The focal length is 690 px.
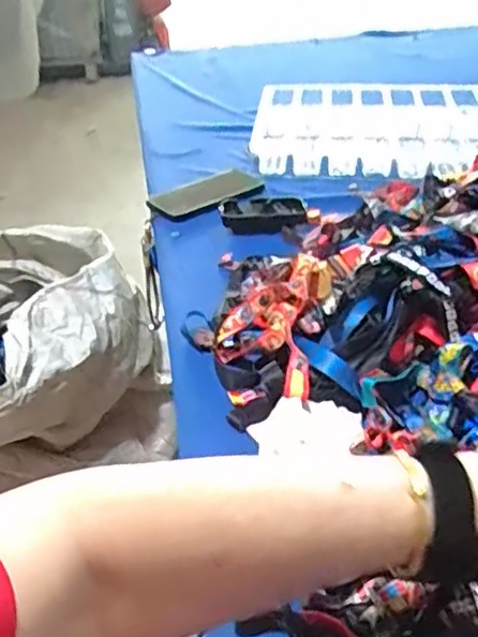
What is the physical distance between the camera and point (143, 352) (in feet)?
4.698

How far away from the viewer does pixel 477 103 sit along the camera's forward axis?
4.107ft

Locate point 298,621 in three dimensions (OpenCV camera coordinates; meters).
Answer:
(0.039, 0.197, 0.431)

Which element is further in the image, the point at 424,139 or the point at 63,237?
the point at 63,237

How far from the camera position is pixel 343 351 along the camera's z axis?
2.078 feet

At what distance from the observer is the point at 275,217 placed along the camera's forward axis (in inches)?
36.40

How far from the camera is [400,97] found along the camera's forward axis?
1316mm

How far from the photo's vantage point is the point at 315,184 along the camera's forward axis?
103.1 cm

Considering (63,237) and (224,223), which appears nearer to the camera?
(224,223)

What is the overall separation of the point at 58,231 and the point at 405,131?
737mm

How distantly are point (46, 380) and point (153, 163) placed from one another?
0.411 m

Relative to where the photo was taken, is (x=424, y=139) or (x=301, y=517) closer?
(x=301, y=517)

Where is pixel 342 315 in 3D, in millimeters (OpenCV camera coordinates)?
(94, -2, 639)

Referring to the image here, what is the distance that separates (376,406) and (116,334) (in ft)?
2.753

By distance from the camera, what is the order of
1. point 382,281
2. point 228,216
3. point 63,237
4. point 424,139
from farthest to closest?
1. point 63,237
2. point 424,139
3. point 228,216
4. point 382,281

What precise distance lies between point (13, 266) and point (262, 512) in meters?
1.385

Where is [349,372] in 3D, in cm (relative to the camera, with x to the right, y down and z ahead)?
(9.9, 4.9, 61.9)

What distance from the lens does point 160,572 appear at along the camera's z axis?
0.973ft

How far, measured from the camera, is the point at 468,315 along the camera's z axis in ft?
2.089

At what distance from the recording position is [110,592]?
0.288 meters

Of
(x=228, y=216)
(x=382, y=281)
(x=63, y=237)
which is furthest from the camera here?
(x=63, y=237)

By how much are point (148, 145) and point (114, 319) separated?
0.338 meters

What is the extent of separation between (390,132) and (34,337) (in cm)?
70.5
